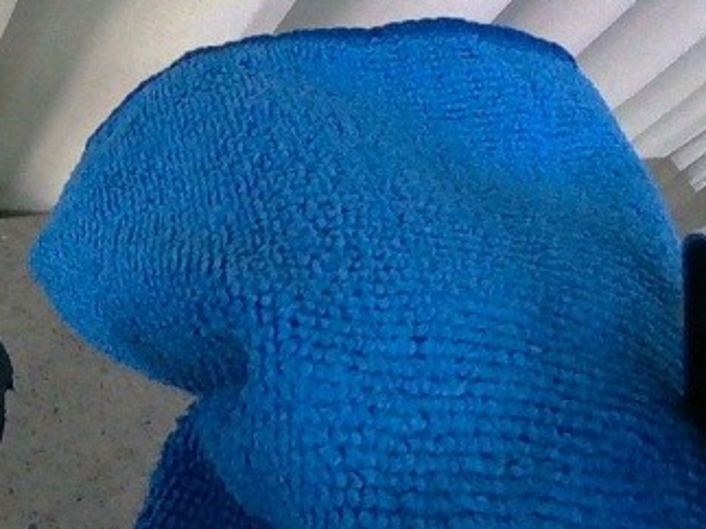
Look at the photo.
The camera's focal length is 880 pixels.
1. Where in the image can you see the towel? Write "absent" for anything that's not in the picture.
[409, 377]
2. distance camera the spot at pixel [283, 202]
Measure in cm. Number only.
10.9
